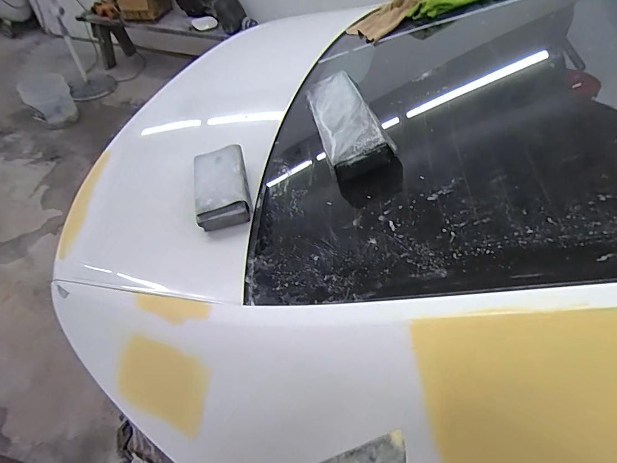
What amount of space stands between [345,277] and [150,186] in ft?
1.905

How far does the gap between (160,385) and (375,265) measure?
1.093 feet

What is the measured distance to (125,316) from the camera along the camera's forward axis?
466 mm

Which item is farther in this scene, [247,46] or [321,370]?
[247,46]

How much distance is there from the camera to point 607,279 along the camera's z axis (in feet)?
0.991

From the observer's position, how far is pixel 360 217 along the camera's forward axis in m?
0.456

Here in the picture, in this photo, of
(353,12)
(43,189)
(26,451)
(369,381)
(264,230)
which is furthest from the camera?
(43,189)

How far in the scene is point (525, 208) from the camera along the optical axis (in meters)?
0.368

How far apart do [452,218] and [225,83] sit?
120.3 cm

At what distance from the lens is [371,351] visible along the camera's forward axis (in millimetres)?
385

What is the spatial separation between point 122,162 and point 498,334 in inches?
28.16

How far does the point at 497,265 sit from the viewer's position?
1.131ft

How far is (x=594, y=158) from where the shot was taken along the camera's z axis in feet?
1.223

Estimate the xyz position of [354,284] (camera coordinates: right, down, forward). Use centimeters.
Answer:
(4.9, 5.7, 39.8)

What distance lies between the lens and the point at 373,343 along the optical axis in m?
0.382

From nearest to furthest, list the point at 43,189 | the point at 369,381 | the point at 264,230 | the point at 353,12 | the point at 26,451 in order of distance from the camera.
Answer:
1. the point at 369,381
2. the point at 264,230
3. the point at 26,451
4. the point at 353,12
5. the point at 43,189

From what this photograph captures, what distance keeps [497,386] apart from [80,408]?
68.27 inches

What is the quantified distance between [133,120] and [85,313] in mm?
495

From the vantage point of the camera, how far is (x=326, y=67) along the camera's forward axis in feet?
2.858

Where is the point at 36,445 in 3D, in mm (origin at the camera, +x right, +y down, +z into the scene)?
(-1051, 828, 1444)

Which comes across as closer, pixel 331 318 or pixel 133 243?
pixel 331 318

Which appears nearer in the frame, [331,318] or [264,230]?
[331,318]

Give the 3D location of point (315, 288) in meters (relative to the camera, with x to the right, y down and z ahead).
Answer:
(0.008, 0.064, 0.419)
